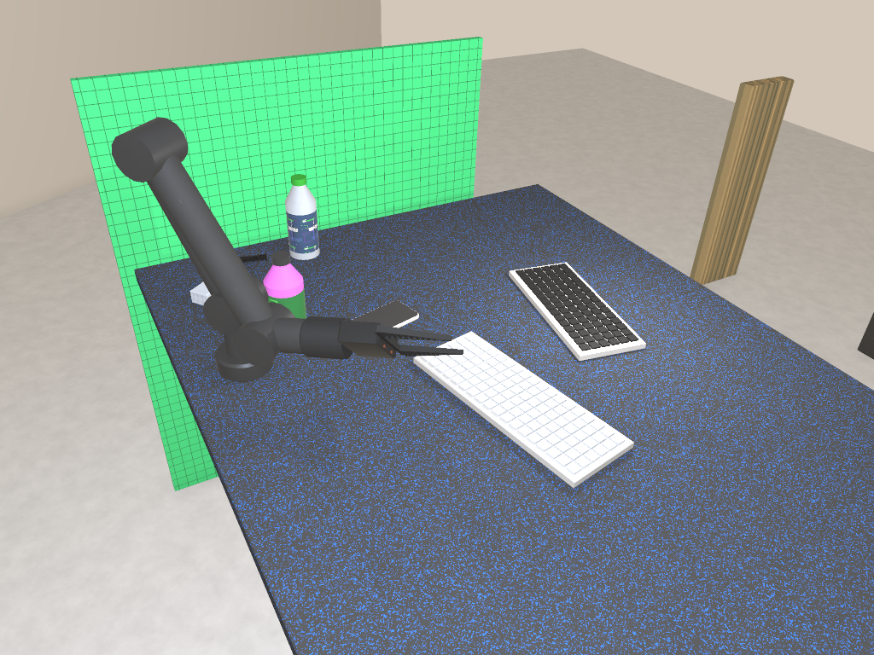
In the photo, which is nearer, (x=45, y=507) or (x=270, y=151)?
(x=270, y=151)

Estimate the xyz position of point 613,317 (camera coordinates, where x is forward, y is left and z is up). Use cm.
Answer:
(132.1, -32.3, 1.8)

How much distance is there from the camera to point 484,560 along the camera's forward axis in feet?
2.911

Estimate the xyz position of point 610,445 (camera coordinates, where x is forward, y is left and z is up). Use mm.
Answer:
(1038, -250, -170)

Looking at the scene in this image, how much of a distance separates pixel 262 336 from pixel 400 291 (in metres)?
0.401

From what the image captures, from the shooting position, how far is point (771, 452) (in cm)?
106.0

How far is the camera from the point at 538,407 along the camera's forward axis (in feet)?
3.621

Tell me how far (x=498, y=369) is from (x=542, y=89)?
513.2 centimetres

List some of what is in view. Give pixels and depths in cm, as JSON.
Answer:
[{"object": "keyboard", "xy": [576, 311], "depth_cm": 133.0}]

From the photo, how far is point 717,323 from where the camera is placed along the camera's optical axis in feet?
4.401

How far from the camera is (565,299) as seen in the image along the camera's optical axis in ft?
4.475

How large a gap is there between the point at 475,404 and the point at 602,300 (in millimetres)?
402

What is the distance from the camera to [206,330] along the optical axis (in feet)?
4.190

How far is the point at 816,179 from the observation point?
14.475ft

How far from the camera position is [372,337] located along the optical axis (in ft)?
3.329

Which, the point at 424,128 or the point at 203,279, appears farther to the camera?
the point at 424,128

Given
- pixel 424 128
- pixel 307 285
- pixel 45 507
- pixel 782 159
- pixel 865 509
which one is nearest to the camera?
pixel 865 509

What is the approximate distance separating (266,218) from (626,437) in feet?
3.893
